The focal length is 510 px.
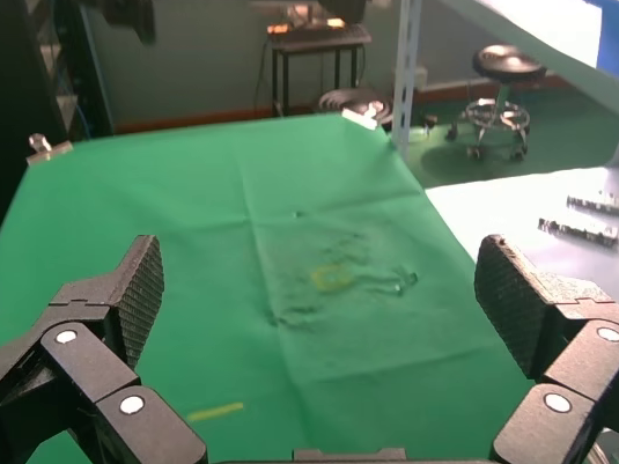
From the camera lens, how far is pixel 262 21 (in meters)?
2.470

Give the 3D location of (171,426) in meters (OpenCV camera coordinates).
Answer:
(-0.021, 0.030, 0.078)

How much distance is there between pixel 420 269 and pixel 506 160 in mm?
1925

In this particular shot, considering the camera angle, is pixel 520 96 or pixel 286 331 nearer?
pixel 286 331

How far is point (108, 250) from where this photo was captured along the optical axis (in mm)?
652

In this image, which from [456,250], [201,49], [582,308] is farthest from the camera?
[201,49]

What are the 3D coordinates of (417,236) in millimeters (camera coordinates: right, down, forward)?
(141, 6, 670)

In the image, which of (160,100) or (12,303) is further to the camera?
(160,100)

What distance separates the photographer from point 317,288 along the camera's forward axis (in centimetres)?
60.1

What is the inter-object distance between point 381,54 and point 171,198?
85.02 inches

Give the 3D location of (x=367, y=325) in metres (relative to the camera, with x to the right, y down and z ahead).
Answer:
(0.063, 0.103, 0.558)

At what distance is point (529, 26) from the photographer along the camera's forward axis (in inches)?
18.24

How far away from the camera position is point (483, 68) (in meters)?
2.202

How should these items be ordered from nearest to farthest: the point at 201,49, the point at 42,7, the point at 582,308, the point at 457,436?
1. the point at 582,308
2. the point at 457,436
3. the point at 42,7
4. the point at 201,49

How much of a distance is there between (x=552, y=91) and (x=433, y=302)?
2.819 metres

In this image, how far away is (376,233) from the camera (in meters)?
0.677

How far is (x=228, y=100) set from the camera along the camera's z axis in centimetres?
270.1

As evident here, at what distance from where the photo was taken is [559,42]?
1.391 ft

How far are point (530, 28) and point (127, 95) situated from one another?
2.451 m

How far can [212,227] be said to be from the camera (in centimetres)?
68.8

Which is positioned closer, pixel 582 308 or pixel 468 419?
pixel 582 308

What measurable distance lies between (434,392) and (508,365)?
85 mm

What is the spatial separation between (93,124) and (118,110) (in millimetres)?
282
